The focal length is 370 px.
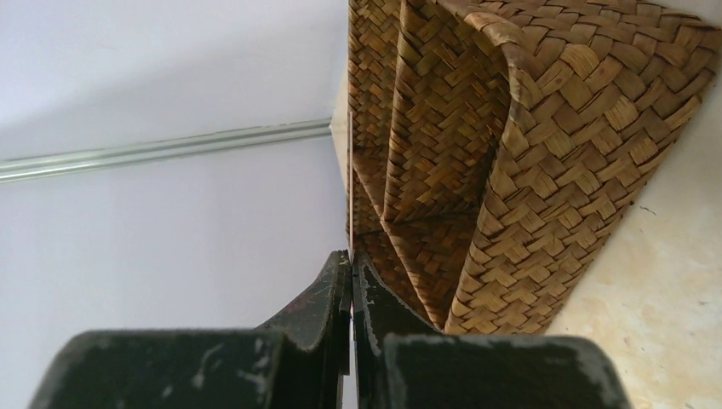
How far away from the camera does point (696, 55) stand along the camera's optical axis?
0.387ft

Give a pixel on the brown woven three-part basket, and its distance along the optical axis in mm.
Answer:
(553,128), 118 mm

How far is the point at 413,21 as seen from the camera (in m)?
0.177

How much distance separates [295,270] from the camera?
74.4cm

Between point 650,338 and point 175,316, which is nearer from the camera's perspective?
point 650,338

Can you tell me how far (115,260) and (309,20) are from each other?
56.0cm

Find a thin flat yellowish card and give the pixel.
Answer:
[350,187]

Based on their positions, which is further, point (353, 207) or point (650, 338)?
point (353, 207)

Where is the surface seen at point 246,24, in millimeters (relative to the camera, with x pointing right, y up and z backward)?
(-153, 244, -488)

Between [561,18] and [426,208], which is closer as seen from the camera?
[561,18]

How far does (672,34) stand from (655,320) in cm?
11.9

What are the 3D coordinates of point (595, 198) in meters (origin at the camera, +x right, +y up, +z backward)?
(0.095, 0.004, -0.148)

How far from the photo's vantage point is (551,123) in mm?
116

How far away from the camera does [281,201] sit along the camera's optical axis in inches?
30.54

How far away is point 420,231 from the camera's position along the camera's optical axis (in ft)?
0.845

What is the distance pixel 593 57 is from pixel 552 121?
0.82 inches

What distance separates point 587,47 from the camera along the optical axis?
109 mm

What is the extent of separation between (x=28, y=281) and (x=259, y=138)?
19.20 inches

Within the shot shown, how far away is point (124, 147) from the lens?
72.1 cm
